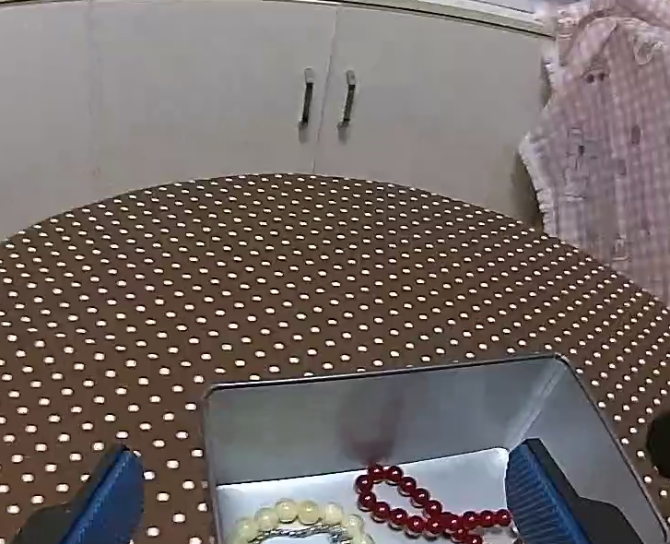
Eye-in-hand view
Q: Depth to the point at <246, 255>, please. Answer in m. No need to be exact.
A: I'd estimate 0.34 meters.
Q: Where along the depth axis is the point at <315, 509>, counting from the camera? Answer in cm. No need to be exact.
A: Its depth is about 21 centimeters.
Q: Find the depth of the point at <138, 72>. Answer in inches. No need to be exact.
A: The point at <138, 72> sits about 31 inches away.
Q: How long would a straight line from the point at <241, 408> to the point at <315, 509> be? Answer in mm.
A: Around 58 millimeters.
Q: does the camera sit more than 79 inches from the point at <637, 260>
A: no
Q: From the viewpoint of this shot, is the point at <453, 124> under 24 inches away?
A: no
